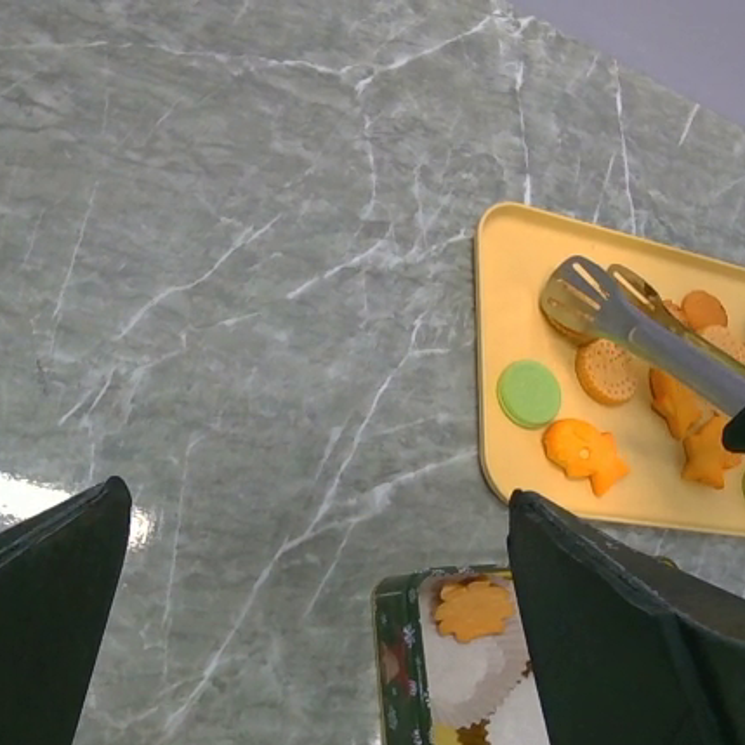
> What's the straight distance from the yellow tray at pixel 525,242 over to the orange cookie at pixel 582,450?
About 16.0 cm
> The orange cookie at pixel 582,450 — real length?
About 5.8 cm
